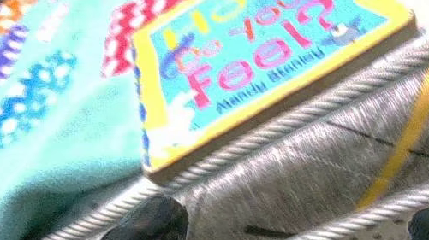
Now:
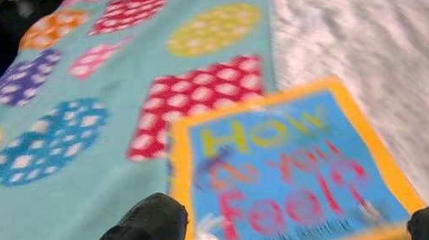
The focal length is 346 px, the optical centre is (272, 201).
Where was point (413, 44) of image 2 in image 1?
out of view
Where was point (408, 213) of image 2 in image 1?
[386, 18]
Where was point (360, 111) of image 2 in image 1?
out of view
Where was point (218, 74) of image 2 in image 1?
out of view
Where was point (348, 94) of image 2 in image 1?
out of view
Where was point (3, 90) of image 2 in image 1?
out of view
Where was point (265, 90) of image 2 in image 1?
out of view
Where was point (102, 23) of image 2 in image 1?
out of view
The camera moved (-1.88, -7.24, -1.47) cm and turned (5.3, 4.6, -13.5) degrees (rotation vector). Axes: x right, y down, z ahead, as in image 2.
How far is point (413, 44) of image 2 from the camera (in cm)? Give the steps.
In image 1: out of view, so can't triangulate
Estimated depth ≈ 33.5 cm
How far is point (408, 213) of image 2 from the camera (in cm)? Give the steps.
In image 1: (386, 18)
Lens distortion: small
Without the rotation = (386, 18) rotated by (-5.3, -4.6, 13.5) degrees = (385, 87)
Parallax in y = 87 - 213 = -126 px
Pixels from centre = 87 - 201 = -114 px
Depth = (focal length × move down - pixels from centre × move ahead) / parallax = (346 × (-7.24) - (-114) × (-1.47)) / (-126) = (-2505.04 - 167.58) / (-126) = -2672.62 / (-126) = 21.2 cm
